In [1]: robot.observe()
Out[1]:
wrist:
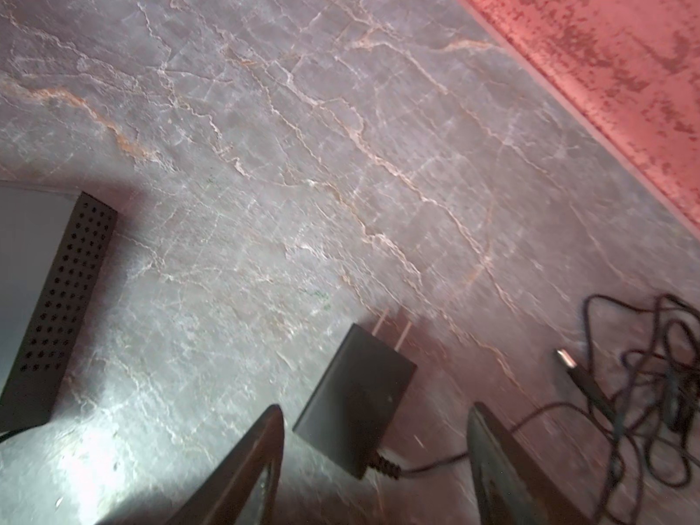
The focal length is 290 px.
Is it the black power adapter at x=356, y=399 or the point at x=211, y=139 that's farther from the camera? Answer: The point at x=211, y=139 lies farther out.
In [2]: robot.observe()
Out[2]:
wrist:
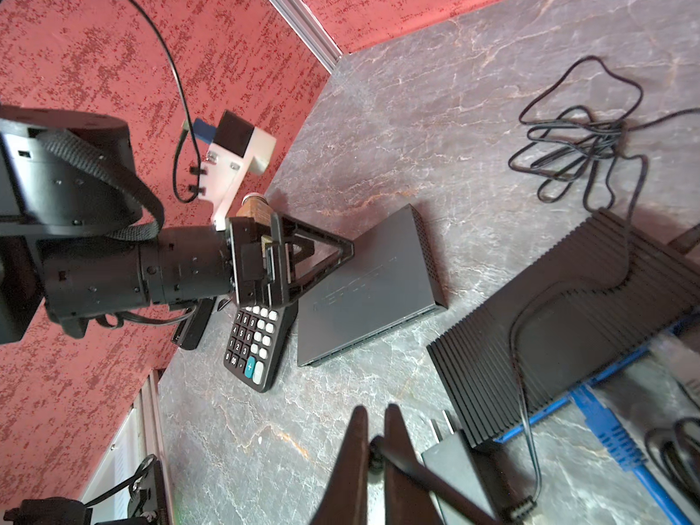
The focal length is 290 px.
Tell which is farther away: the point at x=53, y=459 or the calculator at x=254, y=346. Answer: The farther one is the point at x=53, y=459.
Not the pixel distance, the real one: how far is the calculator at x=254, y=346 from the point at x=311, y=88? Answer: I'd say 54.5 centimeters.
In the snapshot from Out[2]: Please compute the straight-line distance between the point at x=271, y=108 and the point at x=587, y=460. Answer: About 69.0 centimeters apart.
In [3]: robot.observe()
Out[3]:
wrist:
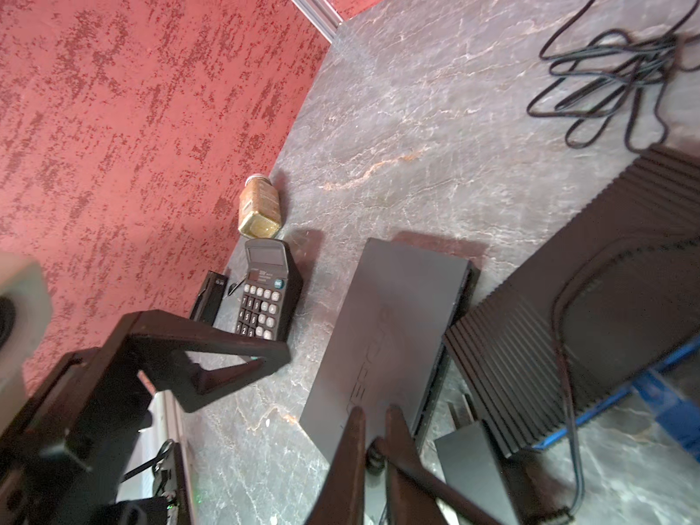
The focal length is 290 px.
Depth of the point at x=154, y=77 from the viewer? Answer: About 51.0 centimeters.
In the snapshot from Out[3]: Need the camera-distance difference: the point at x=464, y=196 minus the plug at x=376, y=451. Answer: Roughly 15.3 centimeters farther from the camera.
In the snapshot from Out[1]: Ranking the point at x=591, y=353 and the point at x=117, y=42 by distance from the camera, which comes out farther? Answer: The point at x=117, y=42 lies farther out.
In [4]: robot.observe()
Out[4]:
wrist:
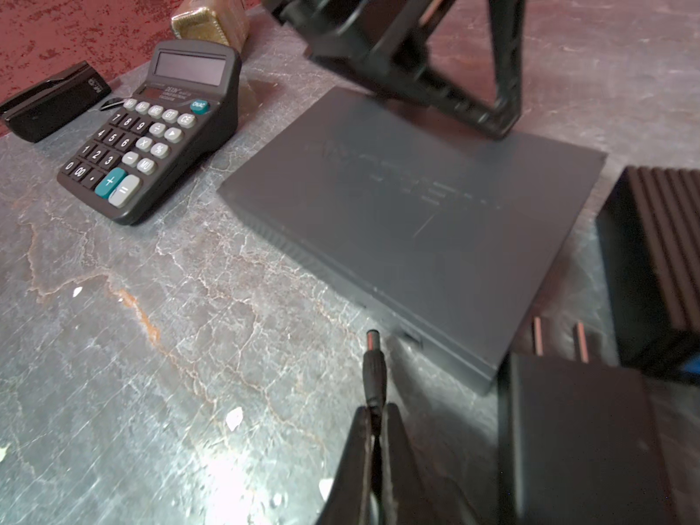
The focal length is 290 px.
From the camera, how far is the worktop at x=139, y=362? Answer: Roughly 15.5 centimeters from the viewpoint.
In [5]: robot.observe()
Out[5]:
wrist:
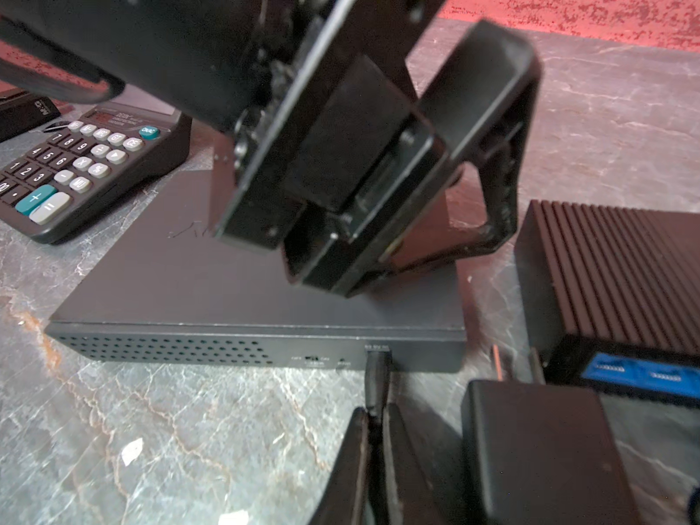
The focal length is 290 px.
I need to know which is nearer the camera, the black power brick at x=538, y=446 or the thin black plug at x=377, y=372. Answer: The black power brick is closer to the camera.
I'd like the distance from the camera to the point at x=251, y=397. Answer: 12.0 centimeters, roughly.
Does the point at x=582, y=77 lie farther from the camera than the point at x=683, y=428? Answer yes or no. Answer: yes
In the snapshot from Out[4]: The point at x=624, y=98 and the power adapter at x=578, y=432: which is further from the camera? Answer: Looks like the point at x=624, y=98.
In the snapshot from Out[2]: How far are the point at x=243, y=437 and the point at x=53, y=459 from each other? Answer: Approximately 49.5 centimeters.
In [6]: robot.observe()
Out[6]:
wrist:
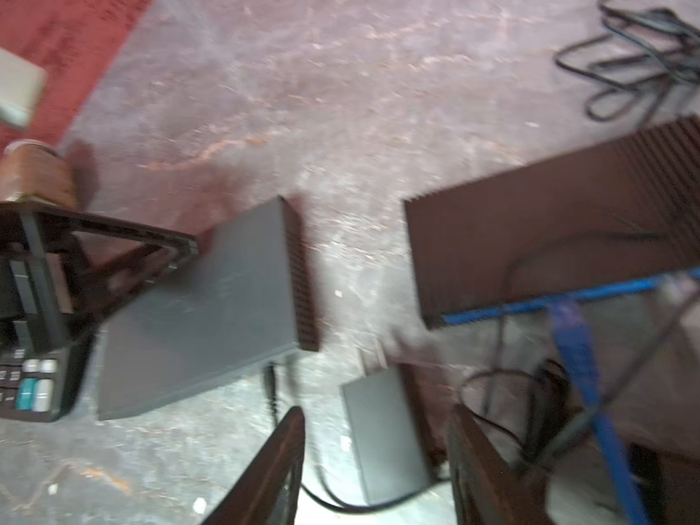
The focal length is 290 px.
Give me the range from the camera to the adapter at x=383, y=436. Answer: Around 13.8 centimeters.
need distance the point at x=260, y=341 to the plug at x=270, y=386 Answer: Just about 2.5 centimeters.
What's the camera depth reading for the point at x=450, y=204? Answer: That's 15.6 centimeters.
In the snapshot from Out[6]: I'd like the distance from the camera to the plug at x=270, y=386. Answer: About 18.0 centimeters from the camera.
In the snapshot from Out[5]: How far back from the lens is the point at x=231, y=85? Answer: 6.4 centimeters, roughly.
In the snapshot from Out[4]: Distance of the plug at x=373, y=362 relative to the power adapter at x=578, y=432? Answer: Estimated: 5.9 centimeters.
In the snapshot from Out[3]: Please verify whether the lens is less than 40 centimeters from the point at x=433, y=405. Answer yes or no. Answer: yes
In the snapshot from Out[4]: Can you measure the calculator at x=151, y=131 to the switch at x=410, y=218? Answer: Around 21.9 centimeters, point to point.
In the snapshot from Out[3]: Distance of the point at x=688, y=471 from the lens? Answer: Close to 11.1 centimeters.
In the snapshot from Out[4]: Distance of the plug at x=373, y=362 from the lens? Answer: About 10.3 centimeters.
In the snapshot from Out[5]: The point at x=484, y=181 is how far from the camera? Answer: Estimated at 8.8 centimeters.
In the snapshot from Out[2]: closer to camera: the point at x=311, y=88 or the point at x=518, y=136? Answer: The nearer one is the point at x=518, y=136.
